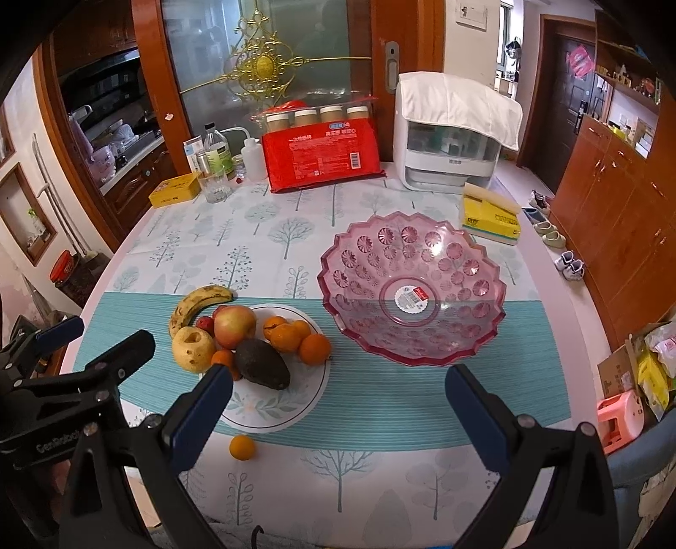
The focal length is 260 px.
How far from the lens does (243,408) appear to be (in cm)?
31.3

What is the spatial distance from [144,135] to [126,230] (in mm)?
724

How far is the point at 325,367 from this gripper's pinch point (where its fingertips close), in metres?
0.23

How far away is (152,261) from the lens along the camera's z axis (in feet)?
1.66

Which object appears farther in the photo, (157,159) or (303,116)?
(157,159)

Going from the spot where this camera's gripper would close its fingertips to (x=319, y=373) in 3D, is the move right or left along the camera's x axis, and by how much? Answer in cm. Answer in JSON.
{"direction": "left", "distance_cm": 2.8}

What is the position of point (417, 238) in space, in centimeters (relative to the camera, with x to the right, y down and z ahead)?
(13.9, -9.2, 43.4)

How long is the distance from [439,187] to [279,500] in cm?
71.1

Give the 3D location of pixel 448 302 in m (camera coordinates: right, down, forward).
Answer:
(0.177, 0.020, 0.390)

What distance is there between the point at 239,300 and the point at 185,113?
70.4cm

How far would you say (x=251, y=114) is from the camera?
62.7 centimetres

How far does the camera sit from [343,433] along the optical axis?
29.1 centimetres

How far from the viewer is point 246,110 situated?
2.022 ft

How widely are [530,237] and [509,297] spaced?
224 millimetres

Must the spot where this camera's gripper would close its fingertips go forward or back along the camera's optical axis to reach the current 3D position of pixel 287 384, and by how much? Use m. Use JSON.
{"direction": "forward", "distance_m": 0.182}

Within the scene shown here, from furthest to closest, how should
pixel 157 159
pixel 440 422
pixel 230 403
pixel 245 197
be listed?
pixel 157 159
pixel 245 197
pixel 230 403
pixel 440 422

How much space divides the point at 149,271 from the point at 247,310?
1.161 ft

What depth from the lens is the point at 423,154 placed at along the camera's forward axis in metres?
0.50

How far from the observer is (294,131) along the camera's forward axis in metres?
0.52

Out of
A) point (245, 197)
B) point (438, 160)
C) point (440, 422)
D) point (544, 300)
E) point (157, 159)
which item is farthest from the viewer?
point (157, 159)

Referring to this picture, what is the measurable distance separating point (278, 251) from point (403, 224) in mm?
240

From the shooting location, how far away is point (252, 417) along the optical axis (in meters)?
0.30

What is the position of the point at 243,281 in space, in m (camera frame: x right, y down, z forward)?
(-0.175, -0.016, 0.449)

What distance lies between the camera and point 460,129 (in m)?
0.45

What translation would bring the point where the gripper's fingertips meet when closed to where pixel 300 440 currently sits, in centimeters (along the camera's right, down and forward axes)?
(-5.0, 15.4, 15.8)

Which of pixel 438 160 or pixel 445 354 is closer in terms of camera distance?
pixel 445 354

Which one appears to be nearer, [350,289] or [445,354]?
[445,354]
